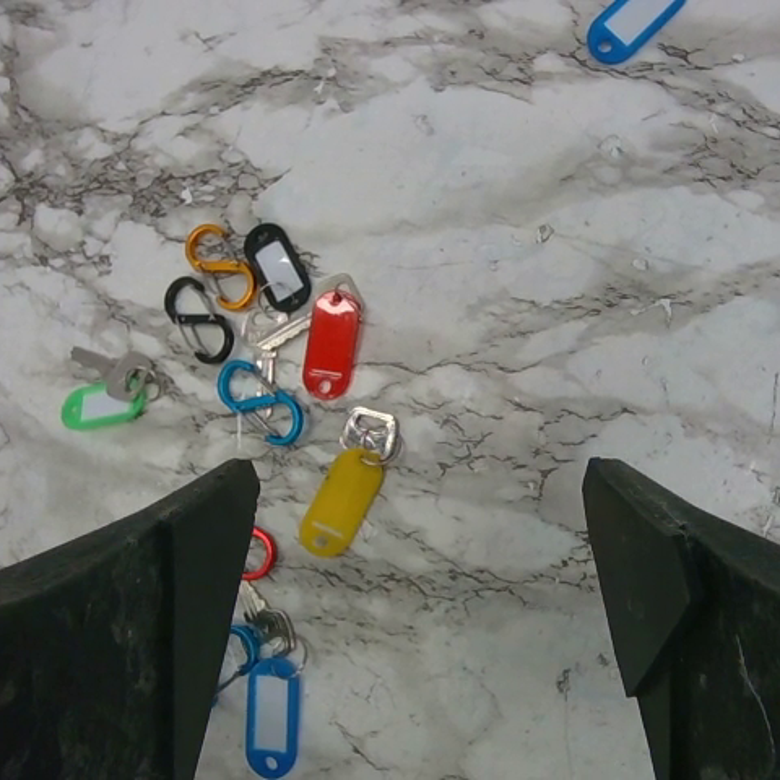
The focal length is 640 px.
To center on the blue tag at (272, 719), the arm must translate left.
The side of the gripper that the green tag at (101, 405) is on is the left.
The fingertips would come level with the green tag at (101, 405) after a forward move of 0.12 m.
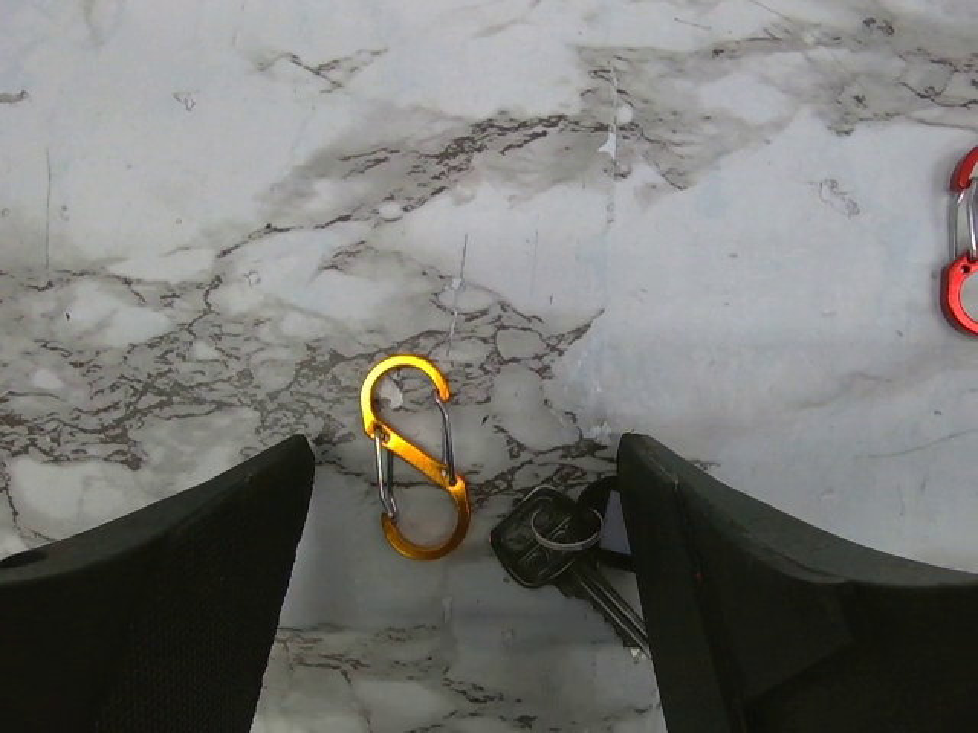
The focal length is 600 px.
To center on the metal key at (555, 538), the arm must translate right.
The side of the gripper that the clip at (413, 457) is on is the left.
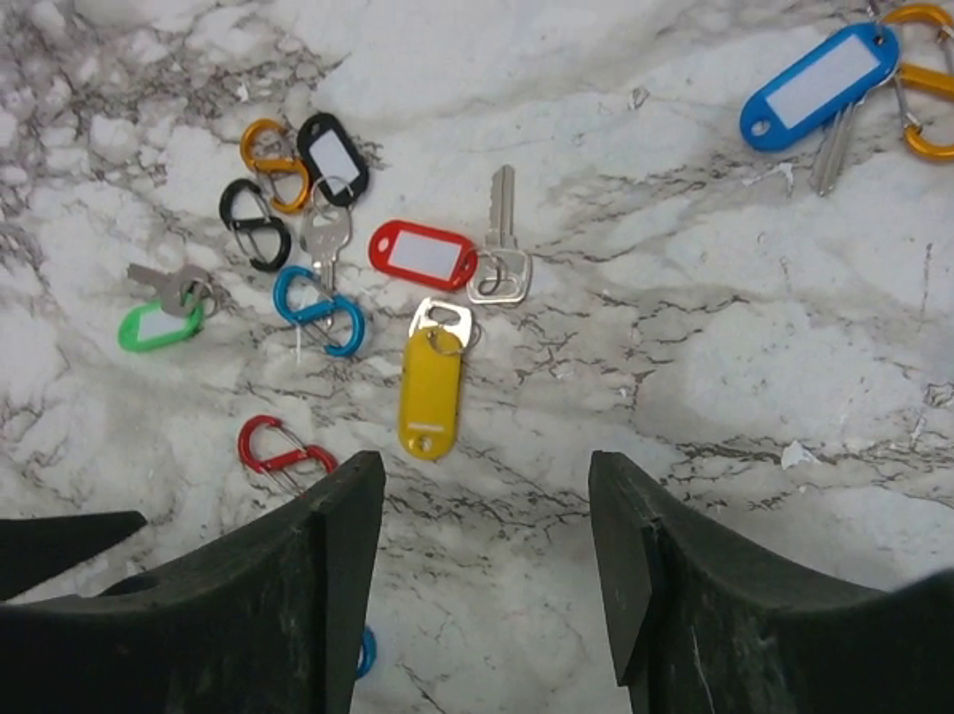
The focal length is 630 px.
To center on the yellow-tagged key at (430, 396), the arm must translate left.
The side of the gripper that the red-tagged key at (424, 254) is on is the left.
